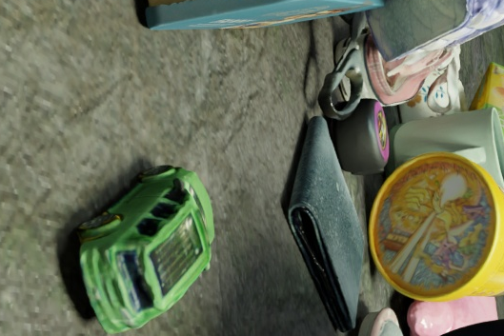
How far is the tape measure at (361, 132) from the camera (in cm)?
66.5
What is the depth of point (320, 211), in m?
0.595
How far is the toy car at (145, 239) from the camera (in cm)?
35.3
